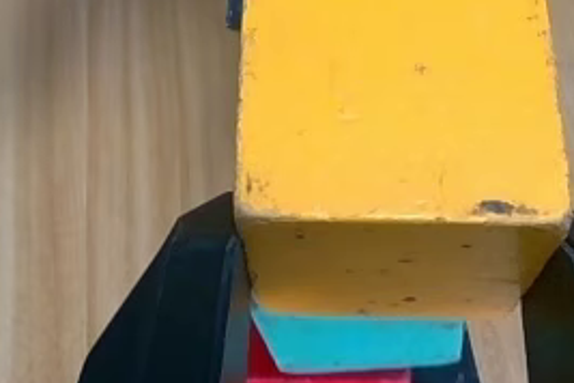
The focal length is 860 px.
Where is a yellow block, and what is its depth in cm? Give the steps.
Position in the image: (403, 160)
Edge pixels: (240, 130), (563, 134)
Size in the image = sqrt((563 - 240)^2 + (134 - 130)^2) = 323 px
Actual size ≈ 3.7 cm
Distance = focal length * actual size / size in the image = 860 * 3.7 / 323 = 9.9 cm
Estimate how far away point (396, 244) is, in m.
0.101
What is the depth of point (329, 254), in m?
0.106
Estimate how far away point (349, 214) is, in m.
0.095
